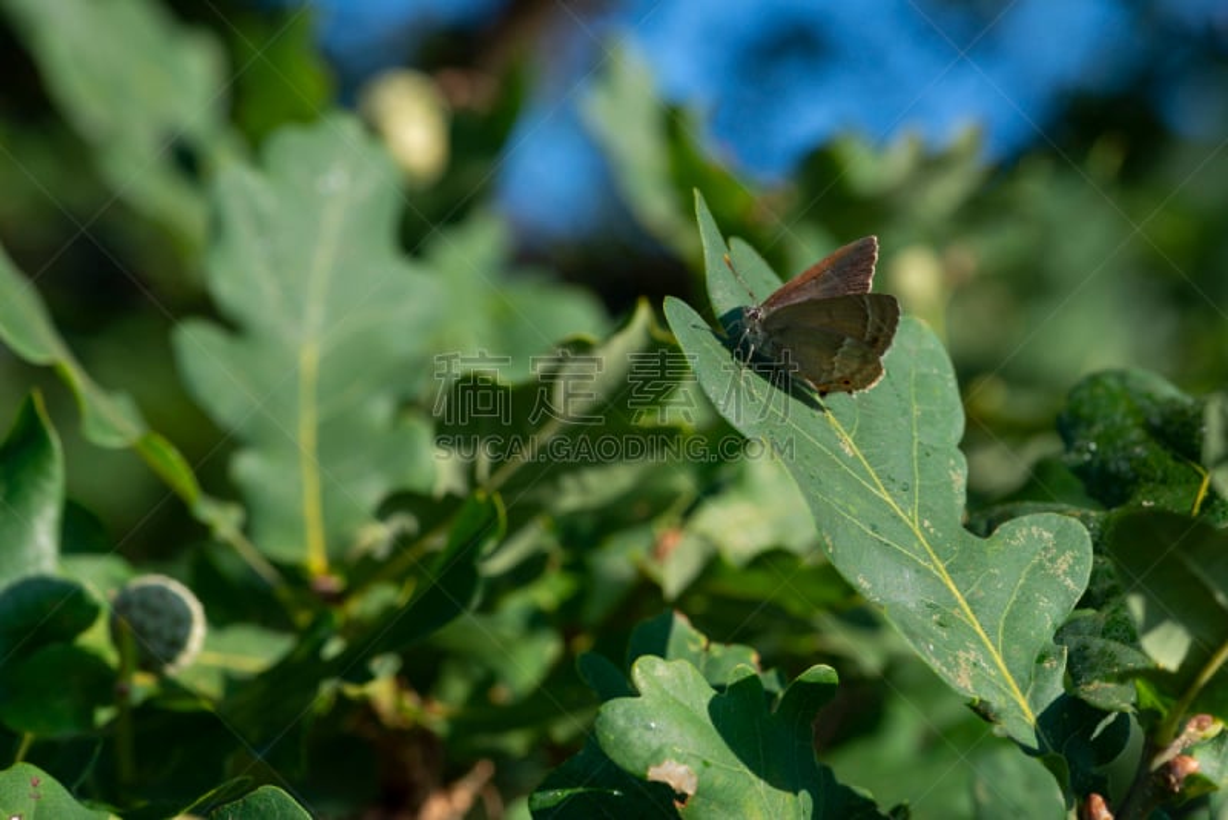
Q: How broad is the green acorn at (160, 622)? Tell me briefly.
A: Close to 1.4 centimetres.
Q: Tell me how far into the scene the green leaf at (909, 505) sits, measured from the camera. Tell me briefly.
A: Close to 26.5 centimetres.
Q: How far does the green acorn at (160, 622) sit from the green leaf at (909, 505)? Tell me briefly.
A: Somewhere around 11.8 centimetres.
